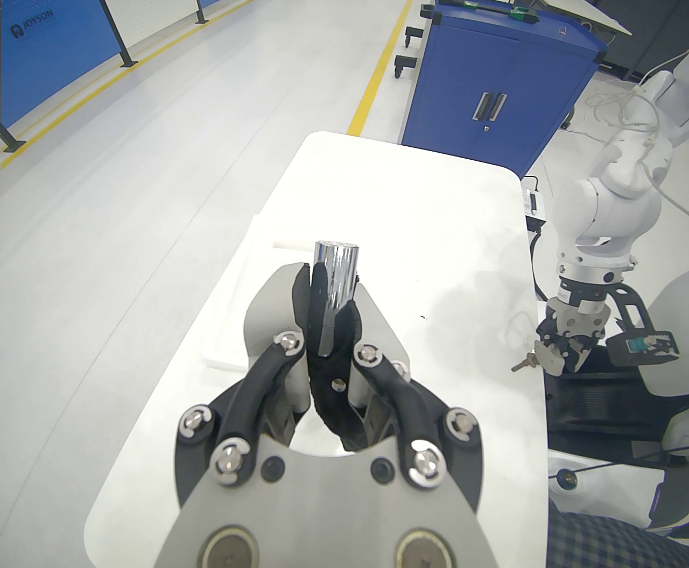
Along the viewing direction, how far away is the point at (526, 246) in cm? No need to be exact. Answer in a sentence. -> The depth is 55 centimetres.
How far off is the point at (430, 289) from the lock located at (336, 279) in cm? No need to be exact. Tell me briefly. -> Roughly 42 centimetres in a straight line.
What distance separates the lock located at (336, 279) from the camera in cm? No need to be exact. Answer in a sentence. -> The lock located at (336, 279) sits about 12 centimetres away.
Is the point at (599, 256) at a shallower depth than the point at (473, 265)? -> Yes
